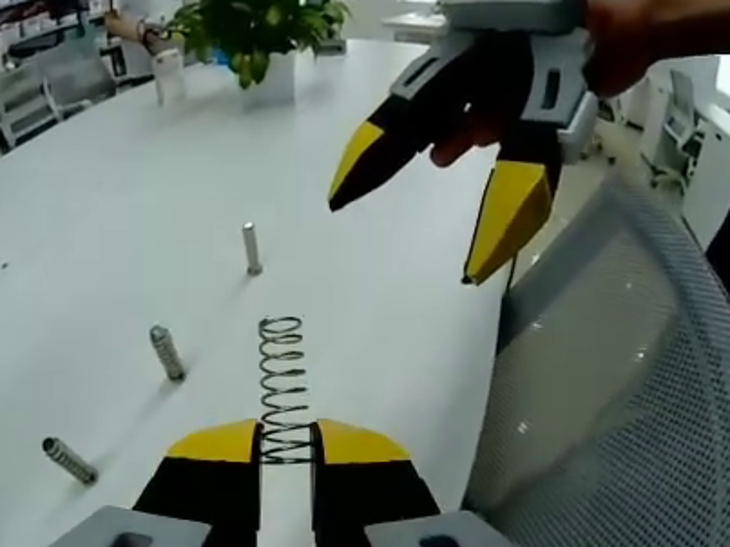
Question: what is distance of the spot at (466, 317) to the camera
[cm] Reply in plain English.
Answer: Relative to the camera, the spot at (466, 317) sits at a depth of 34.6 cm.

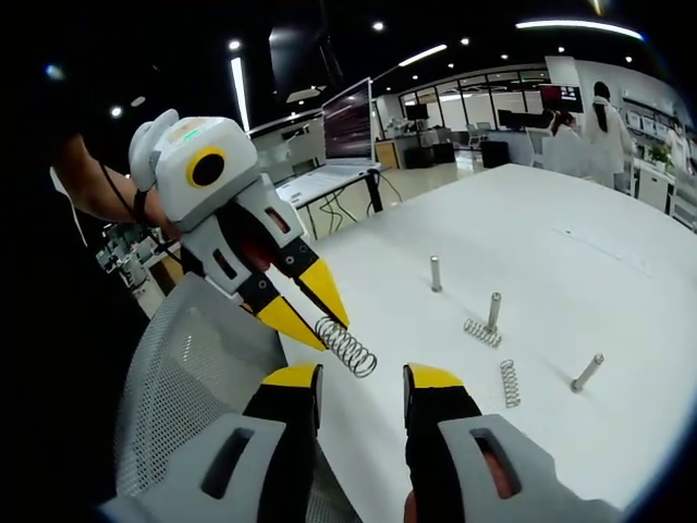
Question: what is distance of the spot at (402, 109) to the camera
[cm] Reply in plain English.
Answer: Relative to the camera, the spot at (402, 109) sits at a depth of 511.2 cm.

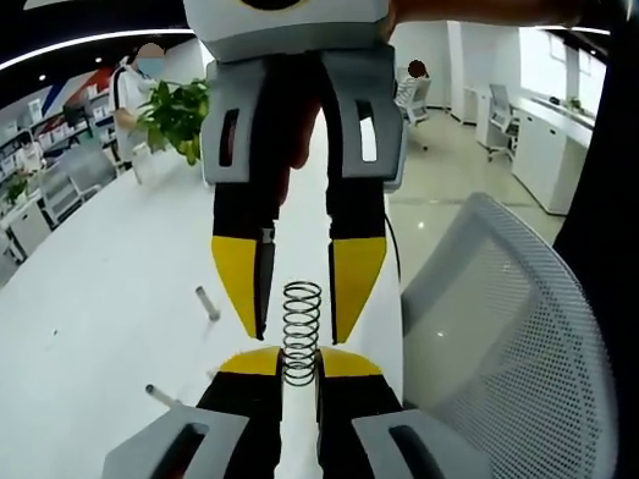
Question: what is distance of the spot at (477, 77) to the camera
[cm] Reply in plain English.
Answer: Relative to the camera, the spot at (477, 77) sits at a depth of 310.3 cm.

